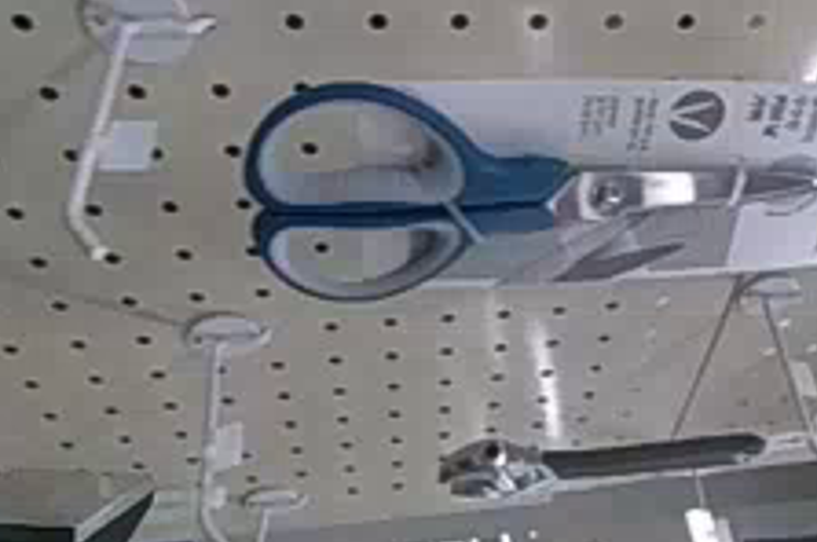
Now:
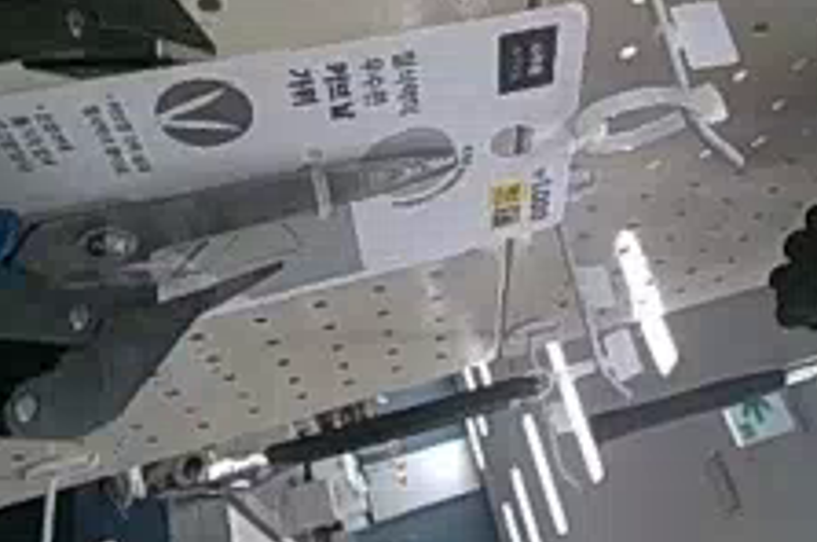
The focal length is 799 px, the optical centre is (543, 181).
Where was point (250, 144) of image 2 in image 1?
[710, 144]
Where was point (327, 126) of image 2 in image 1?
[759, 140]
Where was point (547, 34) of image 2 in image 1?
out of view
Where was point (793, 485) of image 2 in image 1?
out of view
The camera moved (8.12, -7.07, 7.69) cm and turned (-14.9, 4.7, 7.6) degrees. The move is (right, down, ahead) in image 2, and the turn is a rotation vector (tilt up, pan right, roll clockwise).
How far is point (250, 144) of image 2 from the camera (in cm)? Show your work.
In image 1: (710, 144)
Lens distortion: small
Corrected for the turn = (710, 144) rotated by (14.9, -4.7, -7.6) degrees = (628, -88)
Shift in x = 628 - 250 = 378 px
Pixels from centre = 628 - 543 = 85 px
Depth = (focal length · move right - pixels from centre · move ahead) / shift = (799 · 8.12 - 85 · 7.69) / 378 = (6487.88 - 653.65) / 378 = 5834.23 / 378 = 15.4 cm
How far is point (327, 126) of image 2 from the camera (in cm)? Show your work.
In image 1: (759, 140)
Lens distortion: small
Corrected for the turn = (759, 140) rotated by (14.9, -4.7, -7.6) degrees = (678, -98)
Shift in x = 678 - 327 = 351 px
Pixels from centre = 678 - 543 = 135 px
Depth = (focal length · move right - pixels from centre · move ahead) / shift = (799 · 8.12 - 135 · 7.69) / 351 = (6487.88 - 1038.15) / 351 = 5449.73 / 351 = 15.5 cm
